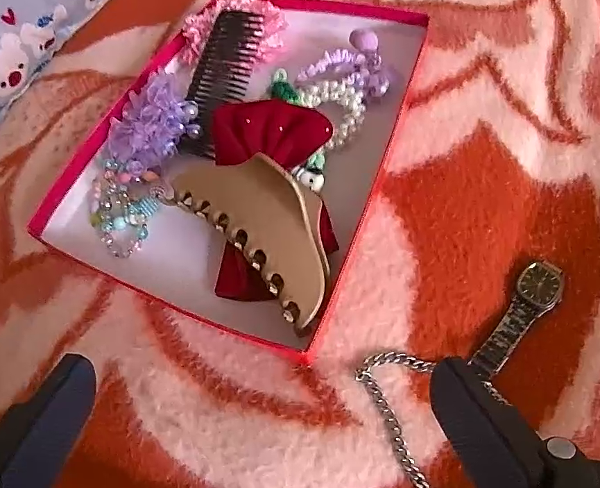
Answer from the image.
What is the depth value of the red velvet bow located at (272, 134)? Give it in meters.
0.258 m from the camera.
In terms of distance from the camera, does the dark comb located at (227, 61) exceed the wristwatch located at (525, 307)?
yep
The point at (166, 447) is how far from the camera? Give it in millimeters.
Roughly 193 mm.
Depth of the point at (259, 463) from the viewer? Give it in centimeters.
The camera is 18.8 cm from the point at (259, 463).
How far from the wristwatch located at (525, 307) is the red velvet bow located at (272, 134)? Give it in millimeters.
Roughly 188 mm.
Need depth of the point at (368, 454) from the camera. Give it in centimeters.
About 18.9 cm from the camera.
